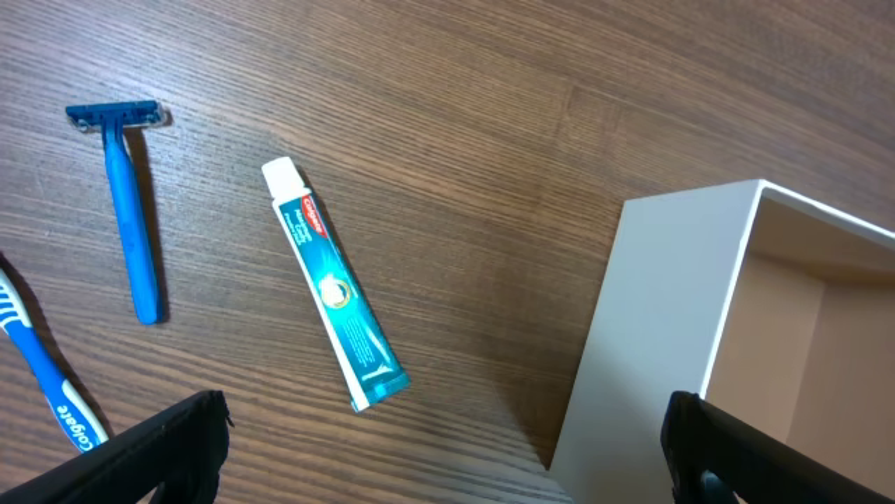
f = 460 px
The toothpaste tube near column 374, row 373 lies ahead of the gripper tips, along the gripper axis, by 0.129 meters.
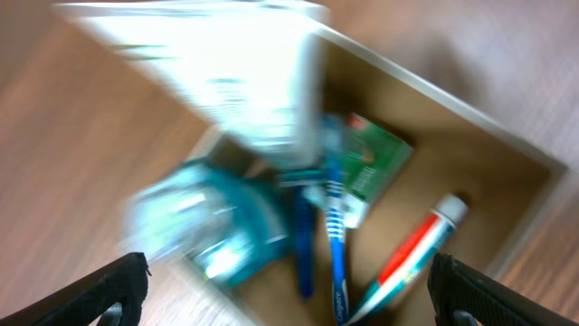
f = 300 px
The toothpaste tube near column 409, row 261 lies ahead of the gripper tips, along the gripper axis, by 0.110 meters.
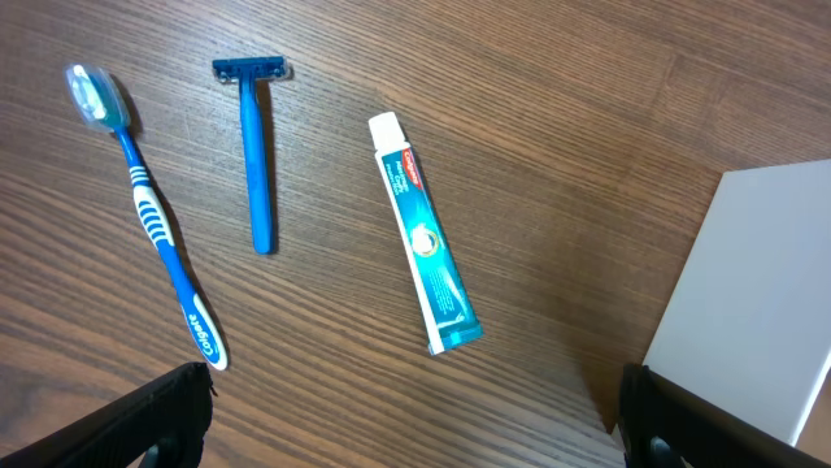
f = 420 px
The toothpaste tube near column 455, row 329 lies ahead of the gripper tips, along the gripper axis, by 0.133 meters.
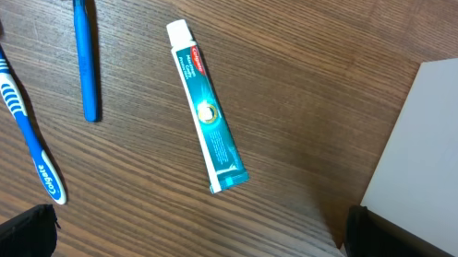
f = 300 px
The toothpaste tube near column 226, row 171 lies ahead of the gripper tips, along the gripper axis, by 0.134 meters.
